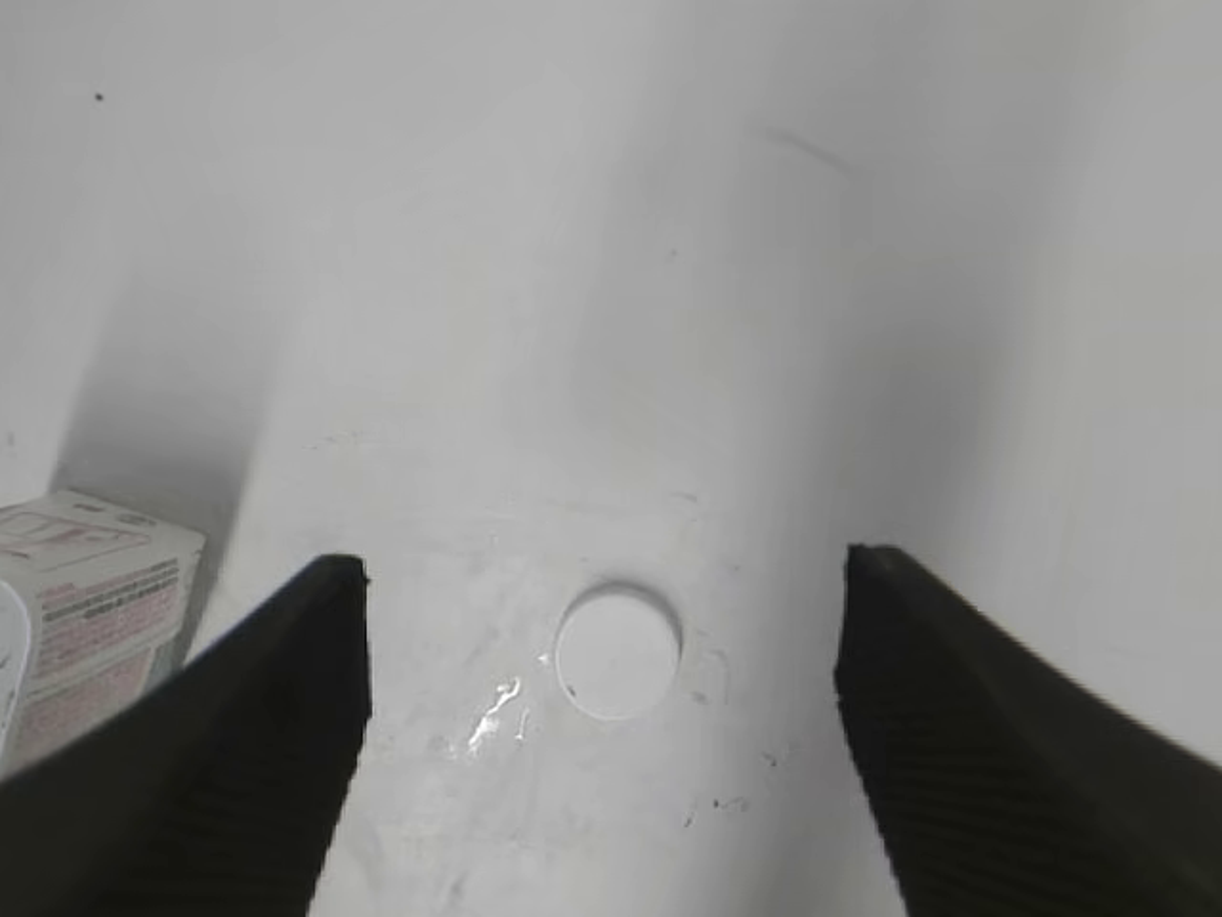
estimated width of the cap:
3.9 cm
